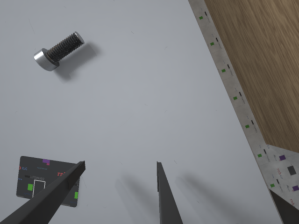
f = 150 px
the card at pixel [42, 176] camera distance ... 0.20 m
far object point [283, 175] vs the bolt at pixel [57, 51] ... point [283, 175]
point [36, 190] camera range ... 0.20 m
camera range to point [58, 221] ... 0.19 m
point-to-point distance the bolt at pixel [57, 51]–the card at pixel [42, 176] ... 0.16 m
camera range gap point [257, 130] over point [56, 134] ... 0.61 m
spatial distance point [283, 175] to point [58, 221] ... 1.01 m
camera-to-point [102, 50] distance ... 0.19 m
